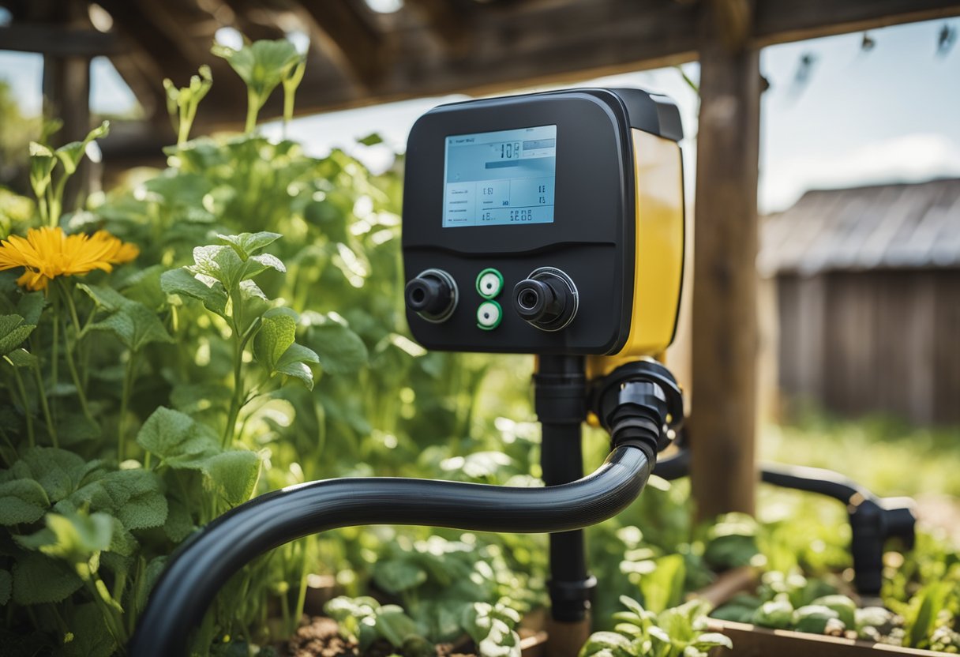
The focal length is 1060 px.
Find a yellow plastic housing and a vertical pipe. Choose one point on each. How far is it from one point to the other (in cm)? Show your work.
Yellow plastic housing: at (654, 252), depth ≈ 72.6 cm
Vertical pipe: at (563, 471), depth ≈ 75.4 cm
Gap in the image plane ≈ 16.6 cm
Depth gap = 75.4 − 72.6 = 2.8 cm
Total distance = √(gap in the image plane² + depth gap²) = √(16.6² + 2.8²) = 16.8 cm
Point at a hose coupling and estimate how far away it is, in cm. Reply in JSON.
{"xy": [639, 405], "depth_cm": 70.2}
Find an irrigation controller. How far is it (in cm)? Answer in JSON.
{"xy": [545, 224], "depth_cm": 70.9}
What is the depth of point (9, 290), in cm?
71.7
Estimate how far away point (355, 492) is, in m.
0.59
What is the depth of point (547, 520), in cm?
60.8
